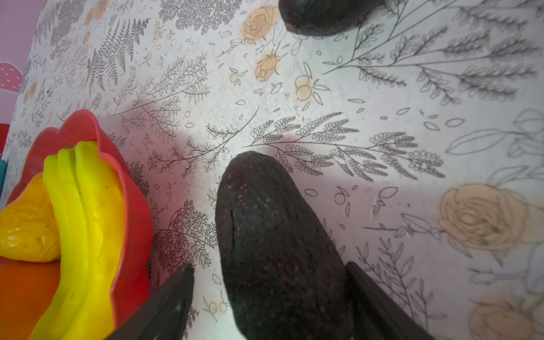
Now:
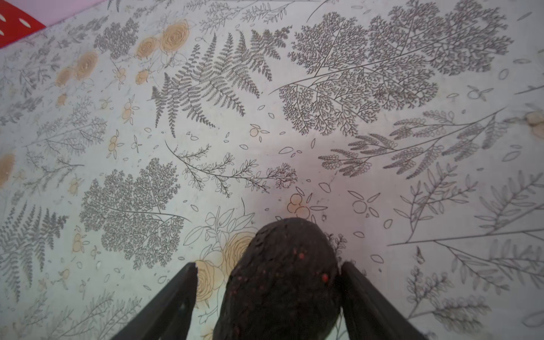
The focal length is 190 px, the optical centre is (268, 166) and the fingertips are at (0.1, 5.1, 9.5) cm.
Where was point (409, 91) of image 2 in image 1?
out of view
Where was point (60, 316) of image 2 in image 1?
[145, 84]
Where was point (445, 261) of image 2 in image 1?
out of view
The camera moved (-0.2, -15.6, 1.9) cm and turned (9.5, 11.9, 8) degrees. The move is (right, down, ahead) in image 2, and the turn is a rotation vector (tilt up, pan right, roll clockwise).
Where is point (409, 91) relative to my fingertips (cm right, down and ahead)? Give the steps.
Same point in image 1: out of view, so can't triangulate
Depth by eye: about 13.3 cm
Right of the camera: about 9.9 cm
Down from the camera: about -4.9 cm
Offset = (right, down, depth) - fingertips = (9.9, -4.9, 13.3) - (0.1, 5.1, 9.5) = (9.8, -10.0, 3.8) cm
Between the fingers? no
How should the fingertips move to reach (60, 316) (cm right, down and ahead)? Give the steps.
Same point in image 1: (145, 84)
Lens distortion: small, but non-square pixels can throw off triangulation
Depth by eye: about 17.1 cm
Right of the camera: about -18.8 cm
Down from the camera: about 12.6 cm
Offset = (right, down, depth) - fingertips = (-18.8, 12.6, 17.1) - (0.1, 5.1, 9.5) = (-18.9, 7.5, 7.6) cm
Between the fingers? no
